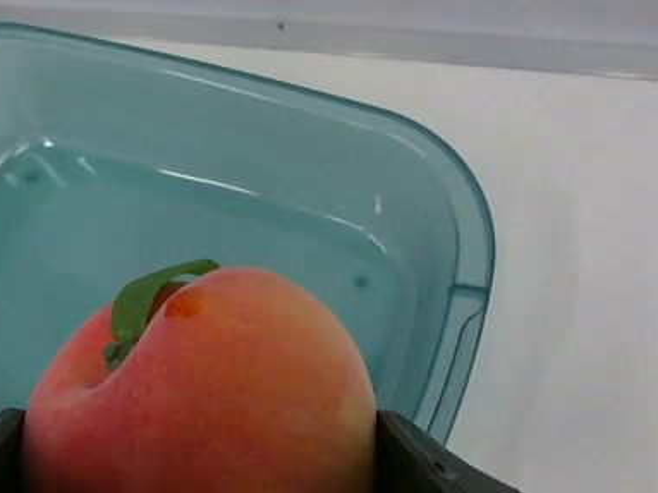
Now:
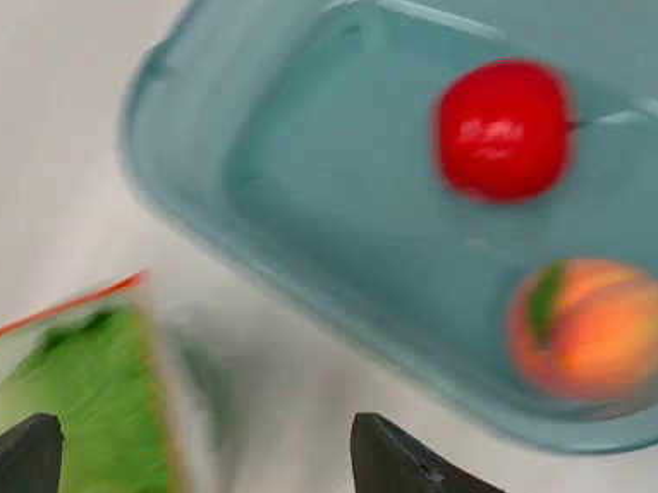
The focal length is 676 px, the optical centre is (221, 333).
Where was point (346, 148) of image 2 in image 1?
[43, 299]
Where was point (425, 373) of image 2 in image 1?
out of view
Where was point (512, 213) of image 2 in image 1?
hidden
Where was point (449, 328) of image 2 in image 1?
hidden
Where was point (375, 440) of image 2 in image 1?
on the gripper
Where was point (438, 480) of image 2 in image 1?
on the gripper
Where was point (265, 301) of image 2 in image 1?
out of view
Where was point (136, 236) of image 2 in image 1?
out of view
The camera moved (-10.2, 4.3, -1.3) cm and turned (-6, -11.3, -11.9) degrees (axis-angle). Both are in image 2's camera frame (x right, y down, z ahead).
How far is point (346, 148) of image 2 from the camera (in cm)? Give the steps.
In image 1: (43, 299)
Lens distortion: small
Without the rotation = (43, 299) rotated by (6, 11.3, 11.9) degrees = (196, 208)
Parallax in x = 196 - 346 = -150 px
Pixels from centre = 196 - 221 = -25 px
Depth = (focal length × move right - pixels from centre × move ahead) / parallax = (676 × (-10.2) - (-25) × (-1.3)) / (-150) = (-6895.2 - 32.5) / (-150) = -6927.7 / (-150) = 46.2 cm
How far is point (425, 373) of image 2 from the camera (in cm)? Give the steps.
In image 1: out of view, so can't triangulate
Depth by eye ≈ 32.4 cm
